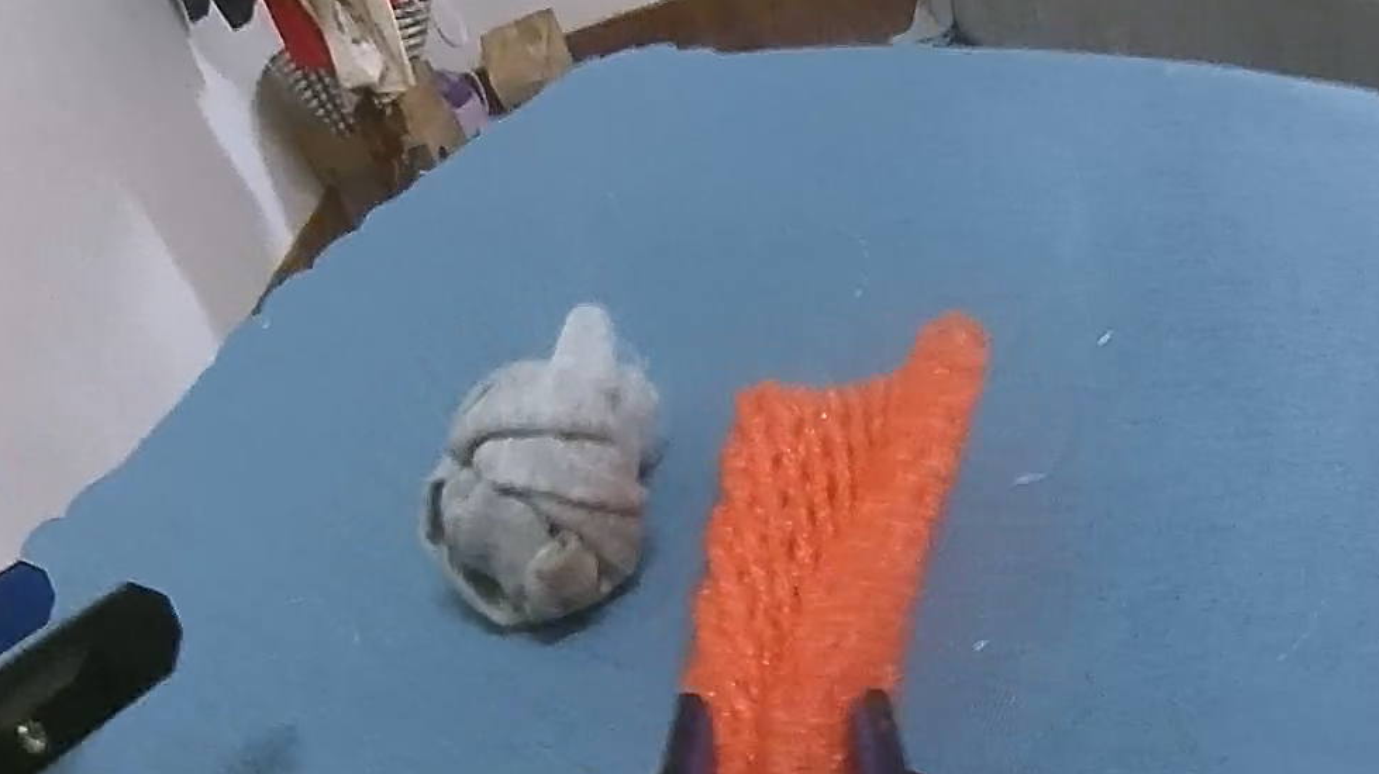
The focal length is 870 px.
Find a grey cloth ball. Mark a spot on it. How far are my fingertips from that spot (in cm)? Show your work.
Where the fingertips would meet: at (789, 733), depth ≈ 12.9 cm
Grey cloth ball: at (534, 511), depth ≈ 16.7 cm
Forward = object depth − fingertip depth = 16.7 − 12.9 = 3.8 cm
Right of the fingertips ≈ -5.0 cm
Down from the fingertips ≈ -3.3 cm
Distance = √(forward² + right² + down²) = √(3.8² + (-5.0)² + (-3.3)²) = 7.1 cm
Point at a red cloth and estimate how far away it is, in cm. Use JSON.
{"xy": [299, 35], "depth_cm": 120.6}
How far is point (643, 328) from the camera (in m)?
0.261
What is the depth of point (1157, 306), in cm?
20.8
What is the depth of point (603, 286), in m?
0.287
